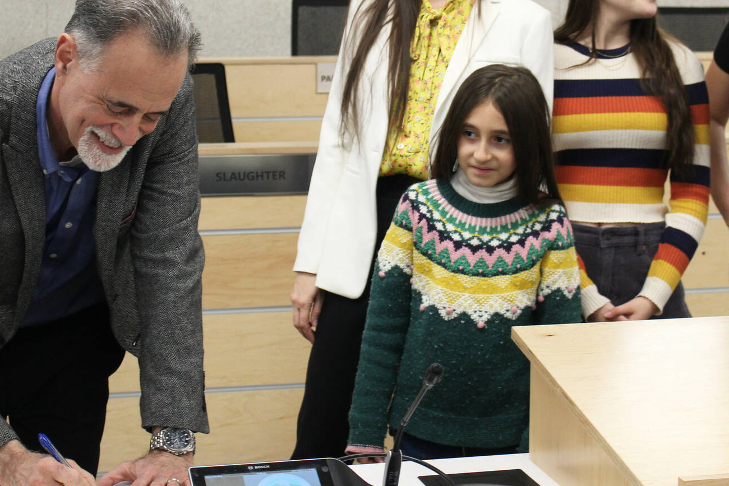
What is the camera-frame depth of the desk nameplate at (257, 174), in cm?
241.6
